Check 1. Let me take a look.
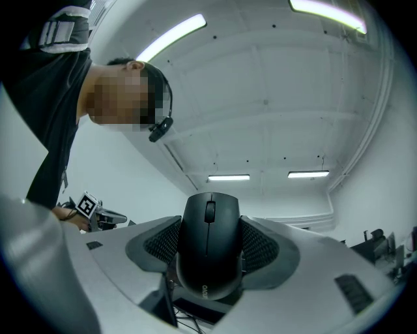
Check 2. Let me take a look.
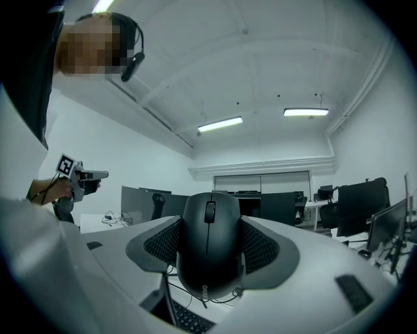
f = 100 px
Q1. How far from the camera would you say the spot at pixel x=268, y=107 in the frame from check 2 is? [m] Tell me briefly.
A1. 2.18 meters or so.

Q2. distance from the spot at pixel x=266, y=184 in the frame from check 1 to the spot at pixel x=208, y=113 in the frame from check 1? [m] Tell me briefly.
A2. I get 3.12 meters.

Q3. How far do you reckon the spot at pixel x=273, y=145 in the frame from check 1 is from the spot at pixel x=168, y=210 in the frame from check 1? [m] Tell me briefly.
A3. They're about 3.57 meters apart.

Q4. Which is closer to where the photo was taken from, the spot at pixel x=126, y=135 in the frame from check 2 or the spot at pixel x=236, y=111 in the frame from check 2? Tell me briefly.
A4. The closer one is the spot at pixel x=126, y=135 in the frame from check 2.

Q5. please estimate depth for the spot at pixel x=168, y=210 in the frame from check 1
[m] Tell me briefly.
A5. It's roughly 2.81 meters from the lens.

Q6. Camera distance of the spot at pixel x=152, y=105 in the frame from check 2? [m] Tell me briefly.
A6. The spot at pixel x=152, y=105 in the frame from check 2 sits about 2.44 meters away.

